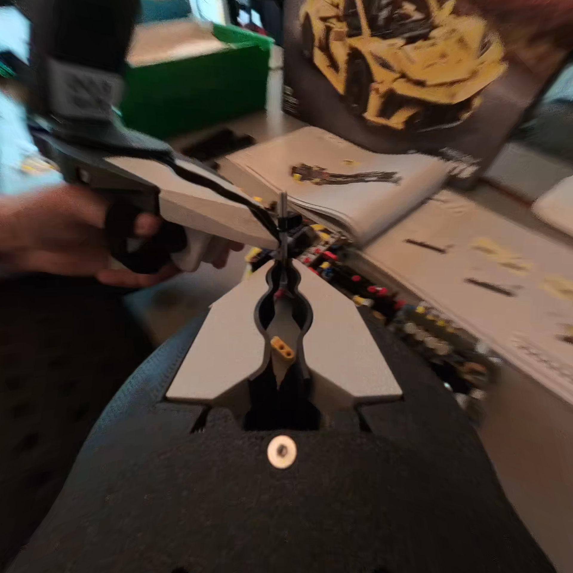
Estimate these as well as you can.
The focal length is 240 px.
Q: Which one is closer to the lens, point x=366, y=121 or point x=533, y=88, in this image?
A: point x=533, y=88
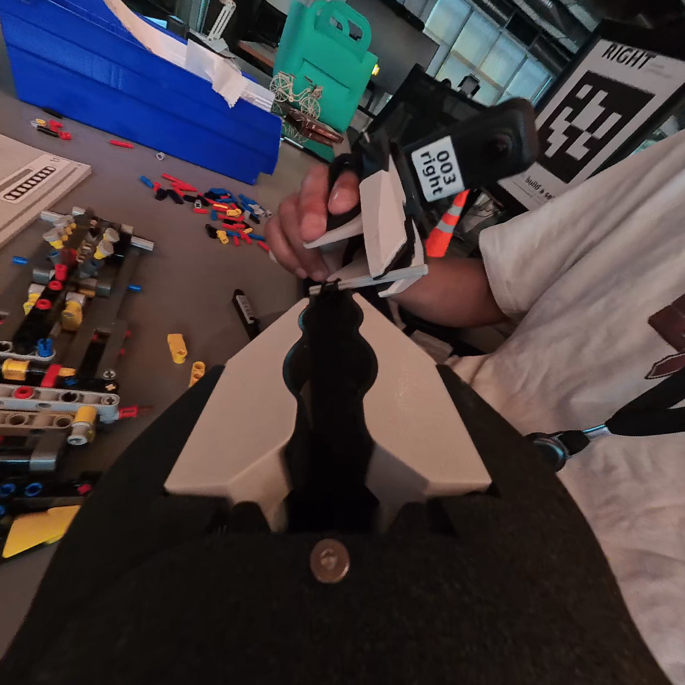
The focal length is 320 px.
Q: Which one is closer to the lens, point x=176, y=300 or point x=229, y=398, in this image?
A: point x=229, y=398
